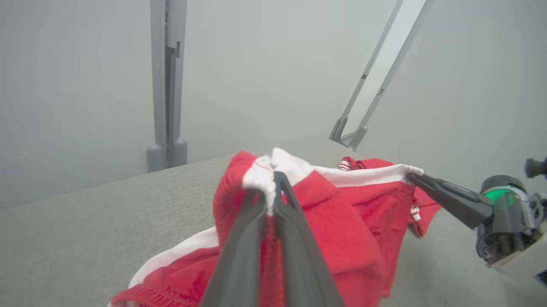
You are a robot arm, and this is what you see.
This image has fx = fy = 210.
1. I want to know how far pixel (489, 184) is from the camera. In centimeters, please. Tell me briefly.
Pixel (489, 184) appears at a camera distance of 24.9 cm.
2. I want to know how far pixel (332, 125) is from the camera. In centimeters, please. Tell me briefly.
Pixel (332, 125) appears at a camera distance of 120.7 cm.
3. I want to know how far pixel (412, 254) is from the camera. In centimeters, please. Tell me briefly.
Pixel (412, 254) appears at a camera distance of 30.6 cm.
